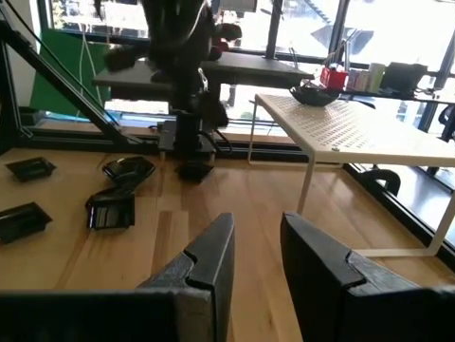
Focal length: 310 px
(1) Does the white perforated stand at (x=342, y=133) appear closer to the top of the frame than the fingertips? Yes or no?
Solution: Yes.
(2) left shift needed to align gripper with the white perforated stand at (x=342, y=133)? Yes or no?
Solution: No
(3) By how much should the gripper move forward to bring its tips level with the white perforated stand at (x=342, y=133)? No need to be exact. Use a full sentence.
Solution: Moving straight along its axis, the tool tip reaches the level of the white perforated stand at (x=342, y=133) after 13 in.
